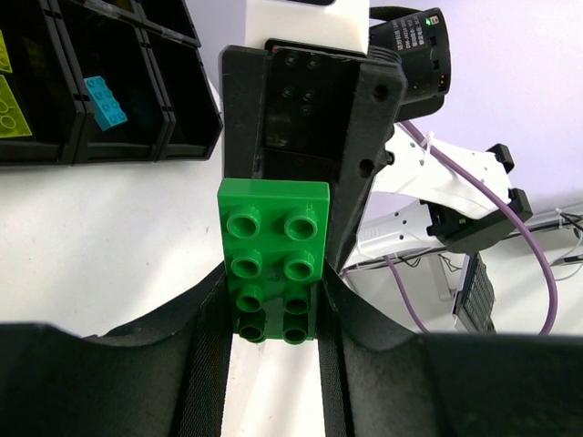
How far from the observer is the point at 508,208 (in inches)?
15.23

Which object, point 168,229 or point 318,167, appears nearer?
point 318,167

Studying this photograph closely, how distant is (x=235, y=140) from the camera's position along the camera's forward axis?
0.514 ft

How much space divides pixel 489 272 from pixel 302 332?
1091 mm

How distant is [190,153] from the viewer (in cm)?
56.0

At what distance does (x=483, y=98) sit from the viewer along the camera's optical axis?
26.57 inches

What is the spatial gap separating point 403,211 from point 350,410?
0.459m

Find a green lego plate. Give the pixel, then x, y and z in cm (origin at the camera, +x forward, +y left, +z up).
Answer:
(273,237), at (10.8, 0.5, -0.5)

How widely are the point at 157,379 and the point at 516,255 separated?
45.42 inches

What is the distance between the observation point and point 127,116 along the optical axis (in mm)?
493

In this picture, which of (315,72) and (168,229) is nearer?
(315,72)

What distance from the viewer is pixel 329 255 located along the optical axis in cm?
16.2

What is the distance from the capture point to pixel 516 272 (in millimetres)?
1033

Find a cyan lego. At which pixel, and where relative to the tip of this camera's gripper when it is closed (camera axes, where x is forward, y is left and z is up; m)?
[105,102], offset (0.309, 0.234, 0.171)

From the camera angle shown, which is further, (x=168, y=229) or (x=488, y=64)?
(x=488, y=64)

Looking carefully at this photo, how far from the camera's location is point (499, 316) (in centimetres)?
114.2

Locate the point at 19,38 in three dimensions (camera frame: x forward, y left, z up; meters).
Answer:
(0.376, 0.289, 0.194)

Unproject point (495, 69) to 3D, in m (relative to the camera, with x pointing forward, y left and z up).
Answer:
(0.641, -0.372, 0.275)

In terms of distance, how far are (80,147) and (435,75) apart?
35.8 cm
